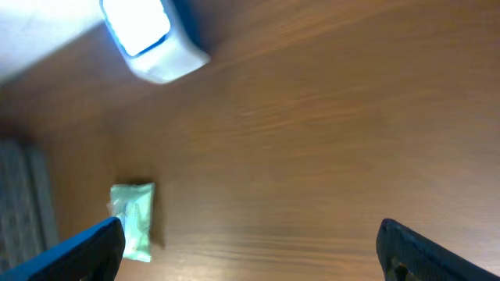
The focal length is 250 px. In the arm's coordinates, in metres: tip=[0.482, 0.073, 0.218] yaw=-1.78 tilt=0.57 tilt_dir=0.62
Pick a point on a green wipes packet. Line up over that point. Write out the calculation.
Green wipes packet: at (130, 206)
Spot straight below the gripper: (329, 160)
Error right in the picture ≈ -0.295 m
Error up in the picture ≈ -0.089 m
Picture right, in the arm's axes = (cos(yaw), sin(yaw)) = (cos(-1.78), sin(-1.78)) = (-0.208, -0.978)
Picture up, in the arm's axes = (-sin(yaw), cos(yaw)) = (0.978, -0.208)
Move = error right × picture right + error up × picture up = -0.295 × (-0.208, -0.978) + (-0.089) × (0.978, -0.208) = (-0.026, 0.307) m
Target = tip + move = (0.482, 0.073) + (-0.026, 0.307) = (0.456, 0.380) m
Distance to move = √((-0.026)² + 0.307²) = 0.308 m
Lined up already (within 0.02 m)? 0.308 ≥ 0.02, so no
